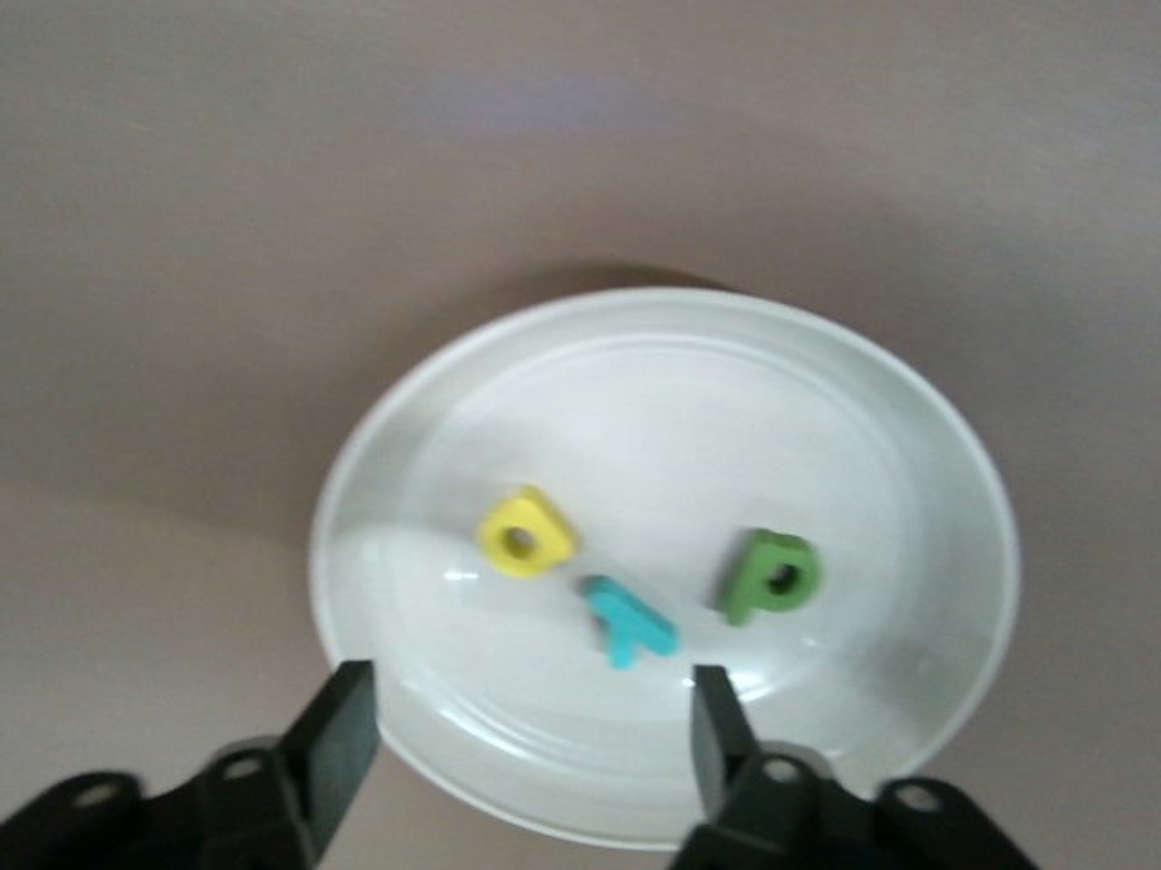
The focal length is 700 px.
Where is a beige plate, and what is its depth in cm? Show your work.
Pixel: (907, 455)
Opposite edges: (329, 657), (993, 467)
Apparent size = √((993 − 329)² + (657 − 467)²) = 691 px
Actual size ≈ 19.5 cm
Distance = focal length × actual size / apparent size = 700 × 19.5 / 691 = 19.8 cm
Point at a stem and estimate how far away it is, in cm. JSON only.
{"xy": [771, 577], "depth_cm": 21.7}
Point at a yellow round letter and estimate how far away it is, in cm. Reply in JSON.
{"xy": [525, 537], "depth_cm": 21.6}
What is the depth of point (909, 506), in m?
0.20
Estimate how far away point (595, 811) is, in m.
0.25
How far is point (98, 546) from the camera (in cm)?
23.2
